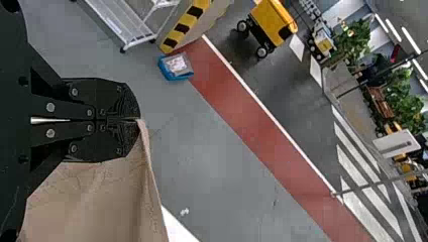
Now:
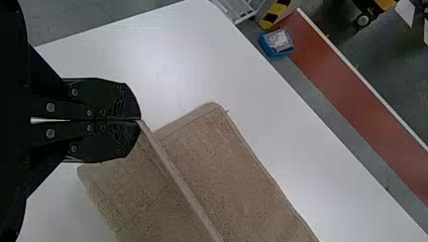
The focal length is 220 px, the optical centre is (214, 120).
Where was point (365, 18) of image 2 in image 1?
[263, 51]
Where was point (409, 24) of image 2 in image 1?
[299, 59]
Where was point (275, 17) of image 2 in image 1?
[174, 43]
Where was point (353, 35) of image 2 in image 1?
[254, 65]
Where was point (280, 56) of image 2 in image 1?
[179, 80]
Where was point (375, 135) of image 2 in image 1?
[267, 153]
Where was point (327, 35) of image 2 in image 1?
[230, 63]
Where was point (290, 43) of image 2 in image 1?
[188, 68]
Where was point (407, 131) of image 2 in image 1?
[294, 148]
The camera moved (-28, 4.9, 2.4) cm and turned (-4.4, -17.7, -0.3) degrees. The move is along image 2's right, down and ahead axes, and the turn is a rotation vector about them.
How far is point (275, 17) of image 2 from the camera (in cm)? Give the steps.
In image 1: (174, 43)
Lens distortion: small
With the camera's turn undone = (174, 43) rotated by (4.4, 17.7, 0.3) degrees = (243, 24)
Disparity in x = 243 − 275 = -32 px
Pixels from centre = 243 − 214 = 29 px
Depth = (focal length × move right − pixels from centre × move ahead) / disparity = (220 × (-28) − 29 × 2.4) / (-32) = (-6160 − 69.6) / (-32) = -6229.6 / (-32) = 194.7 cm
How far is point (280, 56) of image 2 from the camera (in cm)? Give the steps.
In image 1: (179, 80)
Lens distortion: small
With the camera's turn undone = (179, 80) rotated by (4.4, 17.7, 0.3) degrees = (248, 62)
Disparity in x = 248 − 280 = -32 px
Pixels from centre = 248 − 214 = 34 px
Depth = (focal length × move right − pixels from centre × move ahead) / disparity = (220 × (-28) − 34 × 2.4) / (-32) = (-6160 − 81.6) / (-32) = -6241.6 / (-32) = 195.1 cm
